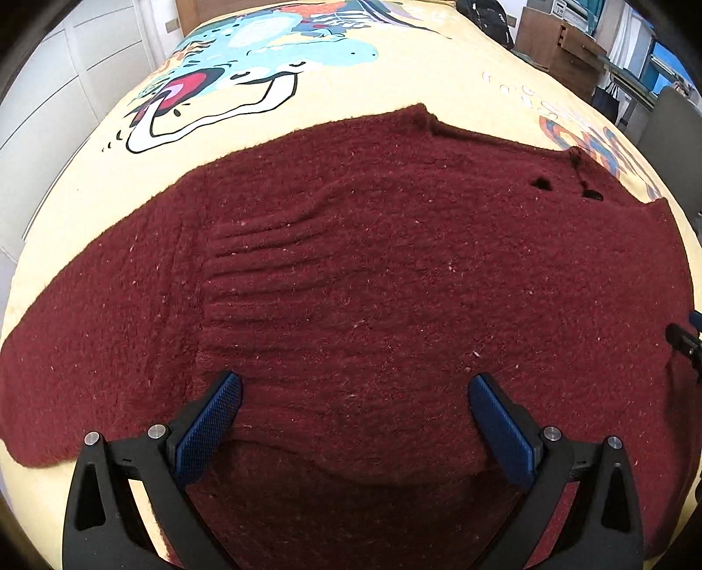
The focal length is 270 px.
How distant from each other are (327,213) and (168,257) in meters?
0.091

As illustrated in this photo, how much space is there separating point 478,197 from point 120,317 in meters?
0.216

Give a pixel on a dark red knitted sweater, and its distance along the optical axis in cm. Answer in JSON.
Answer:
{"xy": [373, 271], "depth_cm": 12.1}

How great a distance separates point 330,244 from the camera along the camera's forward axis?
0.126 metres

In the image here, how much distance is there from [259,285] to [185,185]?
96mm

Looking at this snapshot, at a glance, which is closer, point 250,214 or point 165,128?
point 250,214

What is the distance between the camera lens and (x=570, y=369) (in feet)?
0.336

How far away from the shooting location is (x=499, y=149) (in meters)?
0.166

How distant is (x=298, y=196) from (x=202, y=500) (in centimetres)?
15.8

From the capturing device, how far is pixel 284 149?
0.486 ft

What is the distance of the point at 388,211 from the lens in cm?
13.4

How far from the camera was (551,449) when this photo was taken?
0.174 feet

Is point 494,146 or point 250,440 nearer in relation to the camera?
point 250,440

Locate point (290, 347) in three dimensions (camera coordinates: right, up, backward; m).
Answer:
(-0.026, -0.022, -0.107)

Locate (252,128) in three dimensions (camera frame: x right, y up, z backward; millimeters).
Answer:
(-88, 146, -192)

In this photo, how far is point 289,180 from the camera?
14.0cm

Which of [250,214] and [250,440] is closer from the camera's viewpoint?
[250,440]

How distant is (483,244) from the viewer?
0.129 metres
